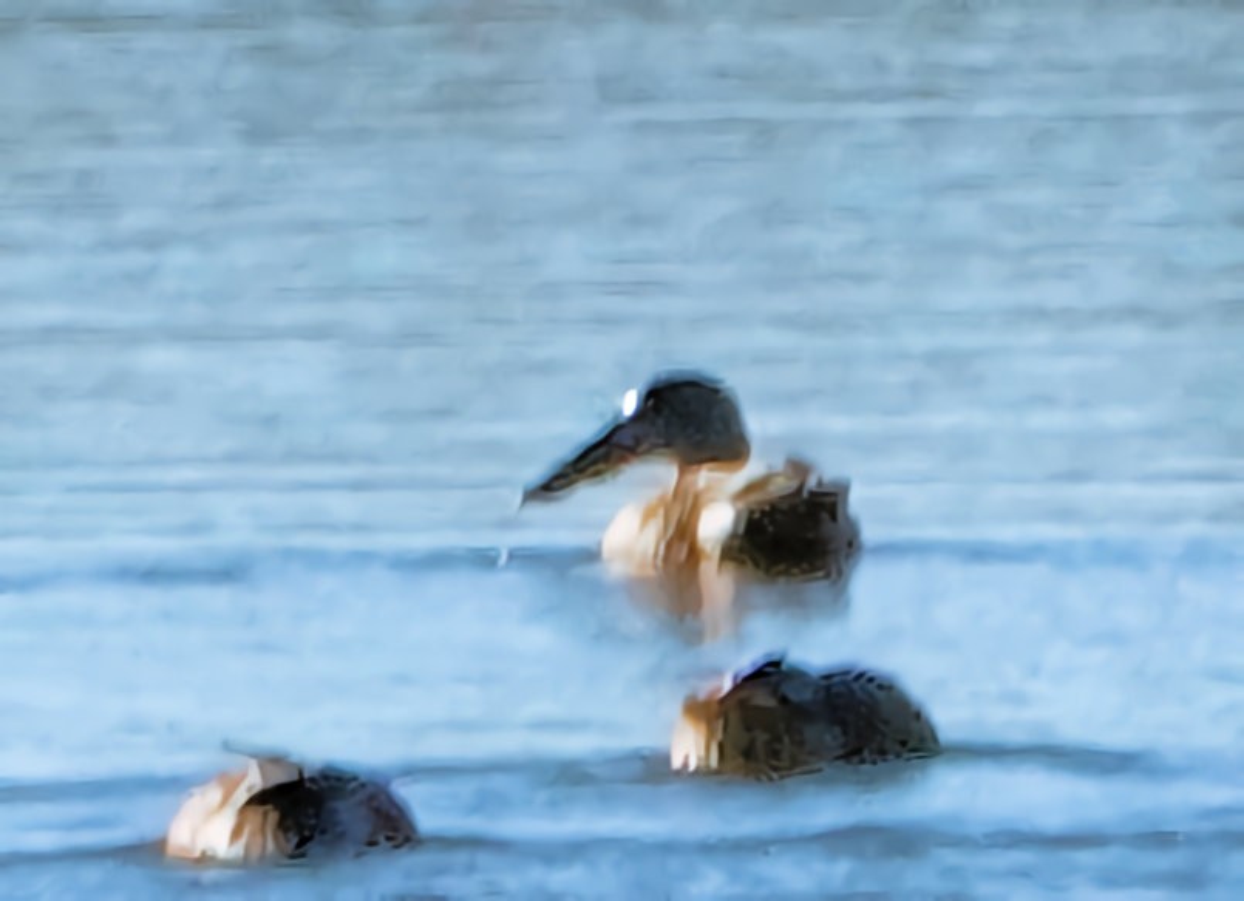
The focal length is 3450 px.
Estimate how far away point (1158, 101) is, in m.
1.957
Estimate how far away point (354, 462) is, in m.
1.881
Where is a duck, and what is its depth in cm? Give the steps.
Position in the image: (708, 492)
Edges: (584, 445), (856, 554)
Span in pixels = sqrt((856 - 584)**2 + (554 - 445)**2) = 293 px
True span ~ 15.0 cm
Distance = focal length * true span / span in pixels = 3450 * 15.0 / 293 = 176.6 cm
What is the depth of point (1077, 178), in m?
1.942
